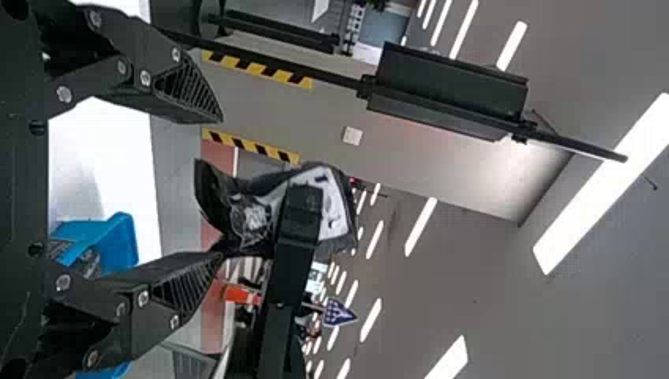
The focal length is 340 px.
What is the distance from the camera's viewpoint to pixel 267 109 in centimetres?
251.6

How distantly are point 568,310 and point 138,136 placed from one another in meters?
2.417

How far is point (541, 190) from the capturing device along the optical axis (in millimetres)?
2557

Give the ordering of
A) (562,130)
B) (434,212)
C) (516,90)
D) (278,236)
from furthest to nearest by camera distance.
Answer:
(434,212), (562,130), (516,90), (278,236)

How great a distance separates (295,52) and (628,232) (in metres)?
2.408

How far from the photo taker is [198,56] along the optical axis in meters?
2.305

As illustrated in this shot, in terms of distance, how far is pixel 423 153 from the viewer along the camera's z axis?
8.353 ft

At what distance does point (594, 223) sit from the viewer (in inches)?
79.00

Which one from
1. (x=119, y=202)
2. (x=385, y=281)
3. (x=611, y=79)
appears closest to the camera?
(x=119, y=202)

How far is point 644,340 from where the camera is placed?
1573 mm

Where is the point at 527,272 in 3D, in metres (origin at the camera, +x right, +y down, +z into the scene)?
(1.426, 0.623, 2.507)

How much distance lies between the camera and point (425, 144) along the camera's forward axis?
2.505 metres

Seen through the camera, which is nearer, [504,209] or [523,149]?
[523,149]

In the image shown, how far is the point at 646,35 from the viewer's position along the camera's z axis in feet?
6.857

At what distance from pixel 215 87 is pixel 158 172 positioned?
2.401 ft

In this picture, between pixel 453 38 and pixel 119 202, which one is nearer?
pixel 119 202

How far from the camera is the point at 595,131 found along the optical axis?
226.7 cm

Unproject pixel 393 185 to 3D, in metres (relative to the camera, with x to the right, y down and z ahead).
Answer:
(0.465, -0.021, 2.710)

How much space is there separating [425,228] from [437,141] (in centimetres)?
245.9

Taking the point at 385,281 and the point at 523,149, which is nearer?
the point at 523,149

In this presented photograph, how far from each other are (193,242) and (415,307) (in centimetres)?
280.0

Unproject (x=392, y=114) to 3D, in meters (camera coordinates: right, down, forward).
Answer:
(0.296, -0.382, 1.771)

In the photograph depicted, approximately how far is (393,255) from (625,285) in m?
4.047
